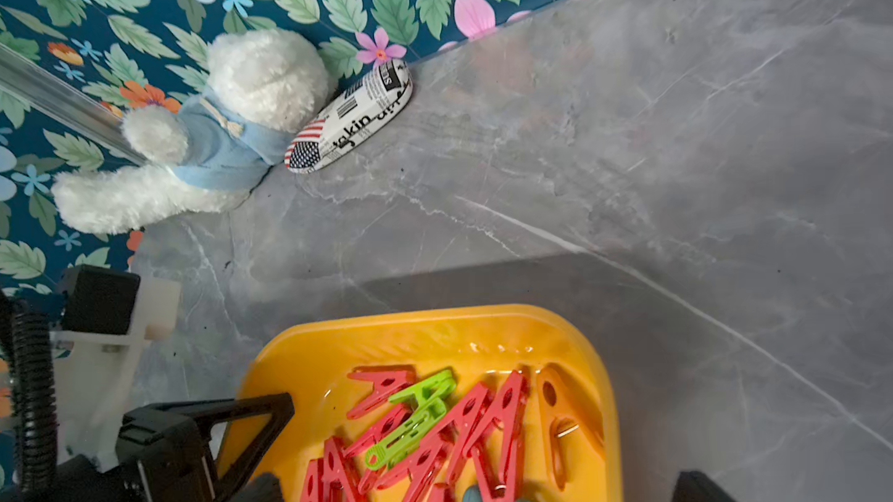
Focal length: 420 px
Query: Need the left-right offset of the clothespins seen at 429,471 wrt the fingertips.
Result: Left by 22 millimetres.
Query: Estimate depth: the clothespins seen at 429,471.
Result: Approximately 240 millimetres.
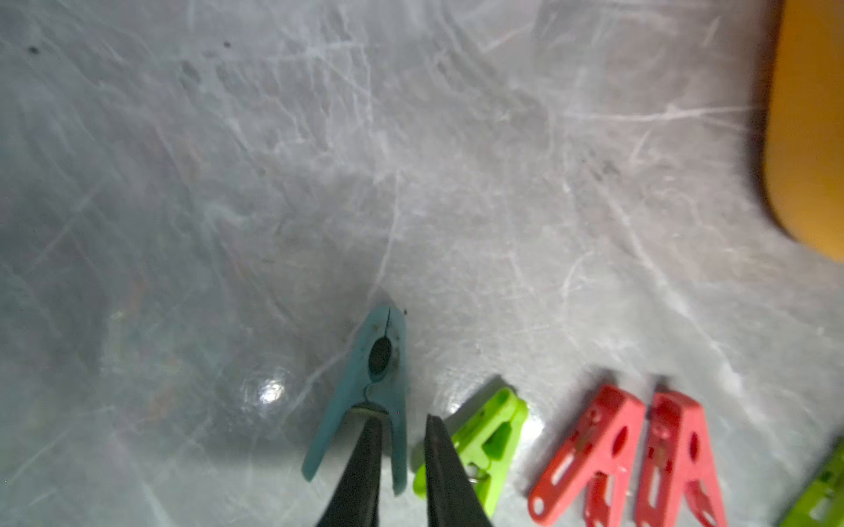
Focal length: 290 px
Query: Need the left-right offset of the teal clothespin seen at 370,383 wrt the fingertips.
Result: Left by 13 millimetres.
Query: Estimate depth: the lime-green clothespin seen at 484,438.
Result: Approximately 103 millimetres.
